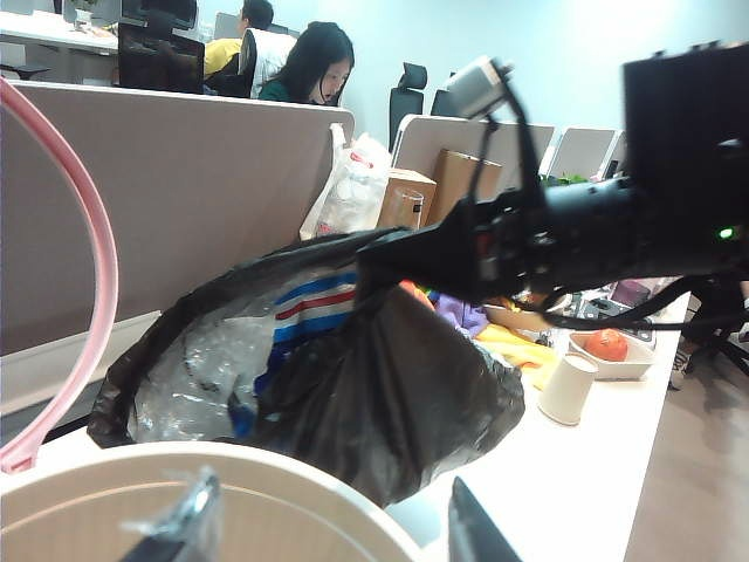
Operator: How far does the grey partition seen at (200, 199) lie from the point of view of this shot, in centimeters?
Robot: 77.2cm
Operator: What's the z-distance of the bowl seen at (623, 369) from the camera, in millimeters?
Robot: 1030mm
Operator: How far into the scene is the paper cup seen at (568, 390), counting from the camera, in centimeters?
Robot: 84.6cm
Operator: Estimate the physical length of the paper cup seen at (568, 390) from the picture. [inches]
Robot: 4.5in
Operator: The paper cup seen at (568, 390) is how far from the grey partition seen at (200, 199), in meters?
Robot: 0.634m
